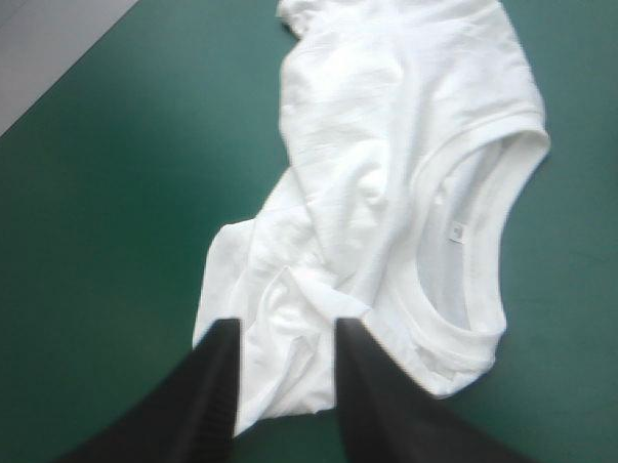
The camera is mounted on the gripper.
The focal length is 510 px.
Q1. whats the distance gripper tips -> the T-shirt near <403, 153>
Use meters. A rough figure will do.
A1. 0.32 m.

